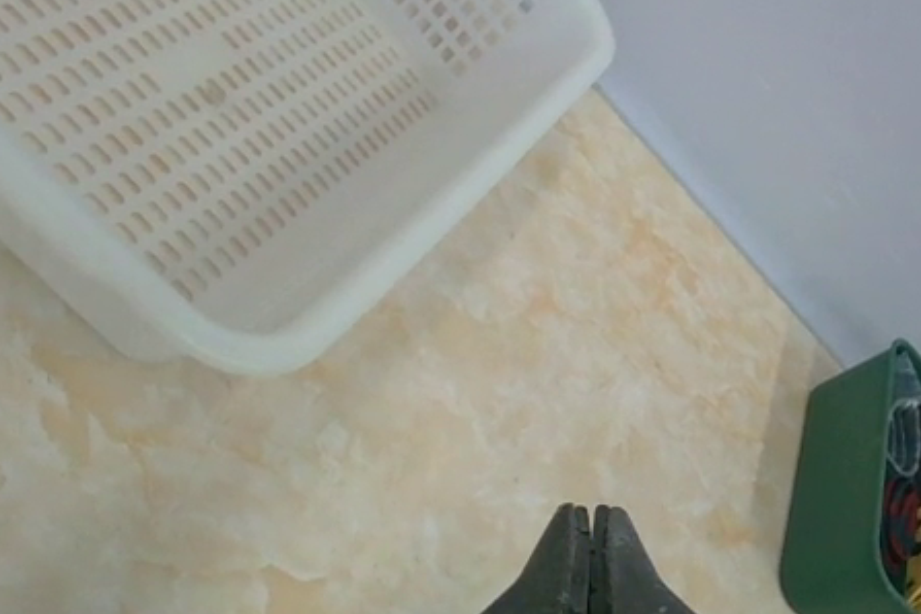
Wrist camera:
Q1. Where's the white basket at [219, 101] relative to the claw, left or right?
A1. left

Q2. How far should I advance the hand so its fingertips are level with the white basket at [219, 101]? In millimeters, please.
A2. 305

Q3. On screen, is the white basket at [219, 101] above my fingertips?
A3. yes

